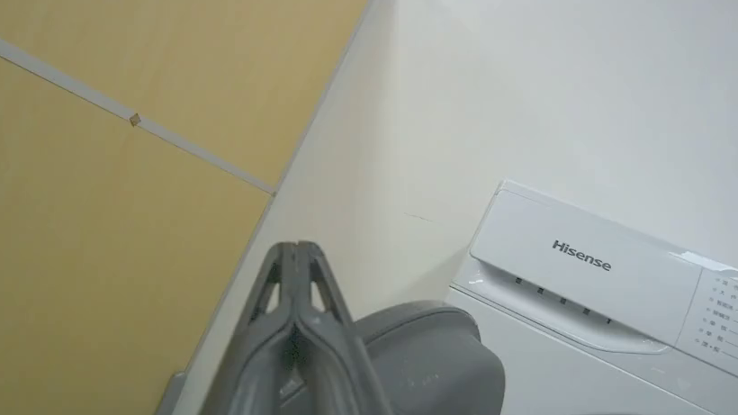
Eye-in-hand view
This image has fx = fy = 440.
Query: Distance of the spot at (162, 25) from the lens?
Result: 26 in
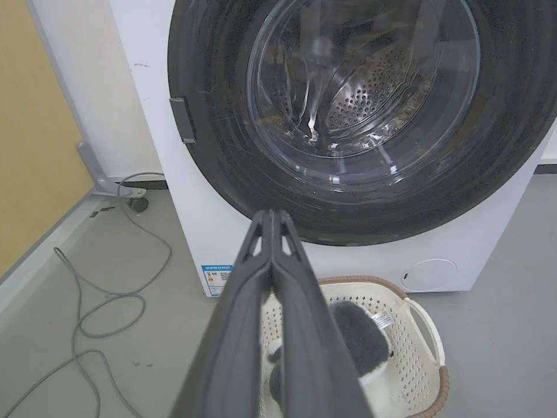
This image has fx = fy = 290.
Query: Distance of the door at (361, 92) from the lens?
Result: 17 in
